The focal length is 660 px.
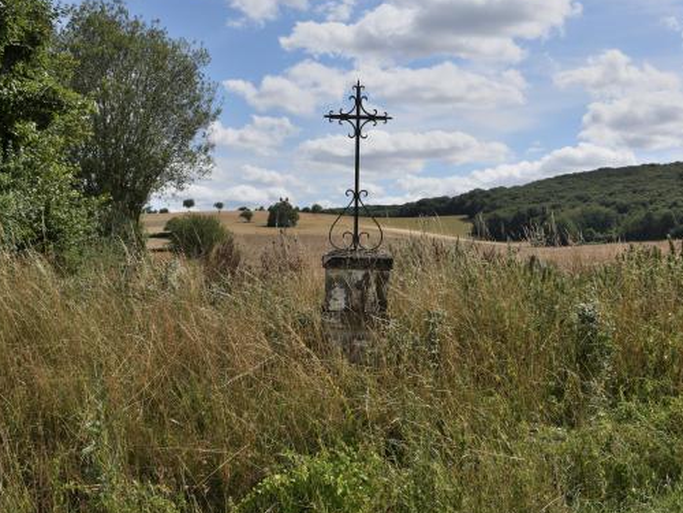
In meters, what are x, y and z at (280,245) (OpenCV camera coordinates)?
(-0.73, -0.13, 7.96)

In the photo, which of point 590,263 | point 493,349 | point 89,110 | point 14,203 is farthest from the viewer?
point 89,110

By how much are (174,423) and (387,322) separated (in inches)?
72.2

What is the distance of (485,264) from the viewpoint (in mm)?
6671

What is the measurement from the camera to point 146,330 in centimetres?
485

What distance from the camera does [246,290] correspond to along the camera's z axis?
19.3 ft

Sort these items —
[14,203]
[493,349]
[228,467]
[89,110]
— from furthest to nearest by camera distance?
[89,110] > [14,203] > [493,349] > [228,467]

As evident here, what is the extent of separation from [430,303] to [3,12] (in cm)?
905

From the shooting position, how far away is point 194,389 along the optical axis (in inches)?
170

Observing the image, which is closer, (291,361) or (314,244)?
(291,361)

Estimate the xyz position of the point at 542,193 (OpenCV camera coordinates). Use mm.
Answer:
(10393, -3236, 33685)

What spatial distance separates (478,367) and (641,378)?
141 cm

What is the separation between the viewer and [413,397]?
168 inches

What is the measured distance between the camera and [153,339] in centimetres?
461

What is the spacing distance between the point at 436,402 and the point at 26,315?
301 cm

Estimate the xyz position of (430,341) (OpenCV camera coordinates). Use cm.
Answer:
(68, 65, 500)

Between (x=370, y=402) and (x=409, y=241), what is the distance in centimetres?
358

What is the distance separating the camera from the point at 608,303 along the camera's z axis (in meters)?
6.01

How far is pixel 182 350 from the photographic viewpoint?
15.4 ft

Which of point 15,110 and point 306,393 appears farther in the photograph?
point 15,110

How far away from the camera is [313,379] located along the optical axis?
4278 mm

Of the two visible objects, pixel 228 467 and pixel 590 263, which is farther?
pixel 590 263

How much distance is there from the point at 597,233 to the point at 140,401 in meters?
6.91
